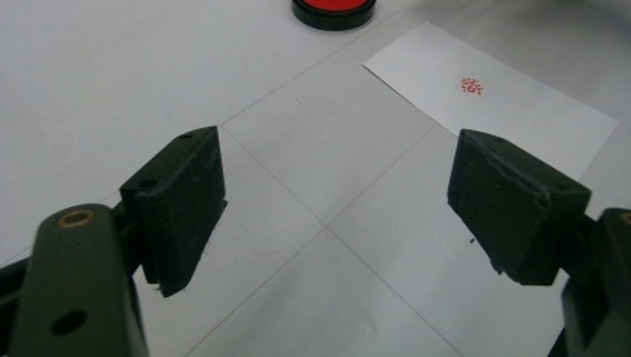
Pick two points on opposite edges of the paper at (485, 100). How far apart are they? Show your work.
True span ≈ 14.7 cm
Edges: (386, 49), (593, 157)
Apparent span = √((593 - 386)² + (157 - 49)²) = 233 px
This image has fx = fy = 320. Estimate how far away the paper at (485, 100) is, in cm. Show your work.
Depth = focal length · true span / apparent span = 320 · 14.7 / 233 = 20.2 cm
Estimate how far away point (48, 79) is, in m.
0.212
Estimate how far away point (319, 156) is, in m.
0.185
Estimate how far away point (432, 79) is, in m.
0.220
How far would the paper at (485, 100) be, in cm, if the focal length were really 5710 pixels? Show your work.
Depth = focal length · true span / apparent span = 5710 · 14.7 / 233 = 360.2 cm
